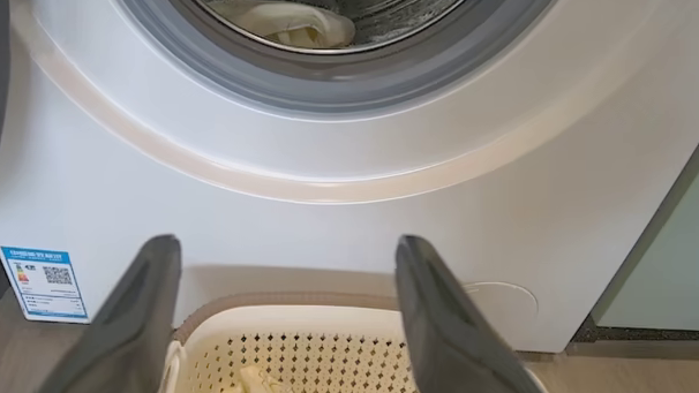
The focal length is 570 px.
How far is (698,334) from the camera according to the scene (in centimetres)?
67.3

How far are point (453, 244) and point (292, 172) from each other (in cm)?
16.5

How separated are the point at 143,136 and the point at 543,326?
1.495ft

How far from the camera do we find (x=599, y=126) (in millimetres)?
448

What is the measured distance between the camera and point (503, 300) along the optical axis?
1.950 ft

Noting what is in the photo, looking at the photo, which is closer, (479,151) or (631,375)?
(479,151)

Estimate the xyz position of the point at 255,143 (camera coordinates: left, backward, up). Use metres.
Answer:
(0.080, -0.471, 0.044)

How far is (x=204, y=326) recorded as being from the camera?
49.5 centimetres

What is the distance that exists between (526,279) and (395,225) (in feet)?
0.502

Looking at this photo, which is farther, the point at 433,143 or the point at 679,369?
the point at 679,369

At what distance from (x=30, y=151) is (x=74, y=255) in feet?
0.429

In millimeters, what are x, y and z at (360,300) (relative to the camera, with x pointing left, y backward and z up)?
(-8, -528, -96)

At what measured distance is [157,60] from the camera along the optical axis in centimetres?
41.6

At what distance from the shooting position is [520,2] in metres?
0.397

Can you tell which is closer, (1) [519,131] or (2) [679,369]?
(1) [519,131]

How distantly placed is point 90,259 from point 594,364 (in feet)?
1.884

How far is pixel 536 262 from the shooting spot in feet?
1.820

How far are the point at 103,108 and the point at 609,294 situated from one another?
1.681ft

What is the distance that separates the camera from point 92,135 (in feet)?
1.437

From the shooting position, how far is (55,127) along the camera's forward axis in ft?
1.410

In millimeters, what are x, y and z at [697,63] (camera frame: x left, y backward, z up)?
(-244, -415, 94)
